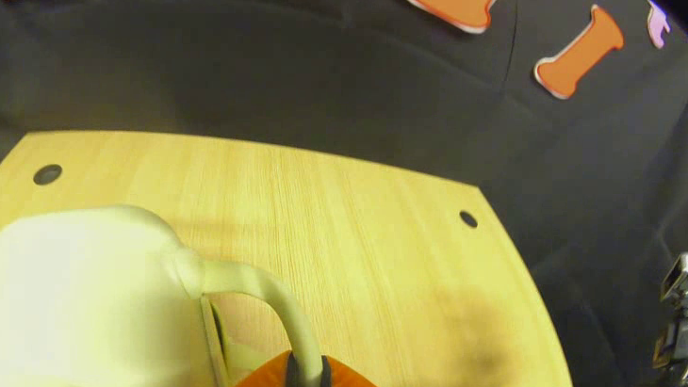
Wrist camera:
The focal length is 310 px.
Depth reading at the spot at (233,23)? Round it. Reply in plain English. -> 0.32 metres.
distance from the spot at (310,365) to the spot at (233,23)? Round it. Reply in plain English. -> roughly 0.42 metres
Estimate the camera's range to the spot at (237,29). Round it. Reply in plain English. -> Roughly 0.33 metres from the viewpoint.
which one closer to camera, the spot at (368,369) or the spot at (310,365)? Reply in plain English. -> The spot at (310,365), it seems.
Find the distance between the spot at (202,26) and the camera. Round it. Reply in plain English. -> The spot at (202,26) sits about 0.32 metres away.
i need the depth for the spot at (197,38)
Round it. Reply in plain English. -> Around 0.33 metres.
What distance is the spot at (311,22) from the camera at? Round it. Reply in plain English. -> The camera is 0.33 metres from the spot at (311,22).
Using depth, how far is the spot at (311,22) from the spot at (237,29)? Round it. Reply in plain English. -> I get 0.10 metres.
